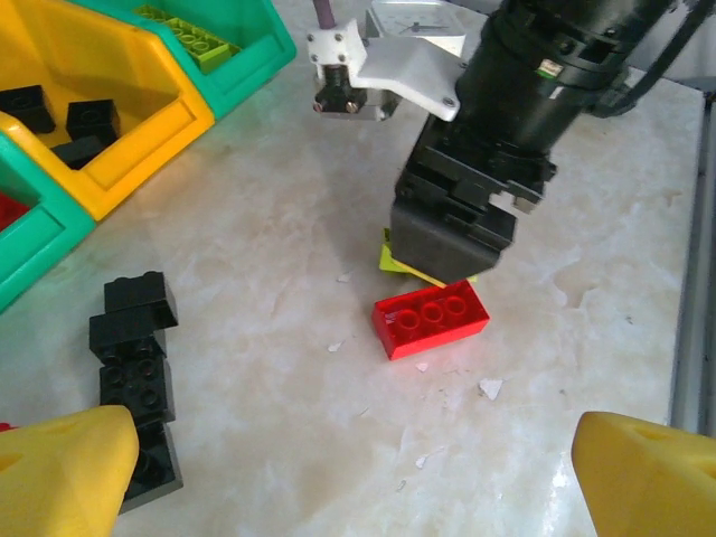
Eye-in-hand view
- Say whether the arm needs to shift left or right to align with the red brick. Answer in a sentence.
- For the red brick, it's right.
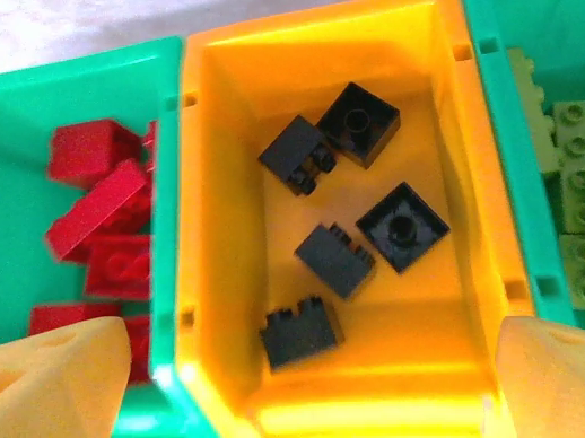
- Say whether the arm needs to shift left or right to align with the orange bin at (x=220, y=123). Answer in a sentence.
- For the orange bin at (x=220, y=123), it's left.
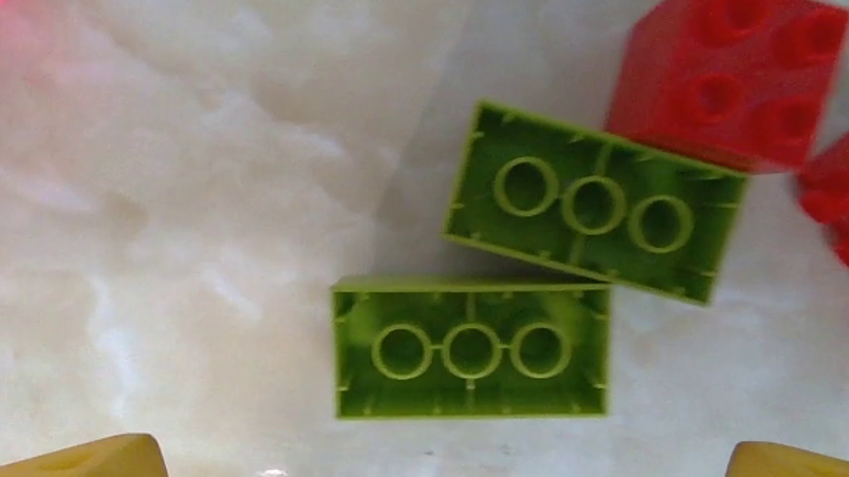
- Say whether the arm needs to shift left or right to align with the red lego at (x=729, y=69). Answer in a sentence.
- For the red lego at (x=729, y=69), it's right.
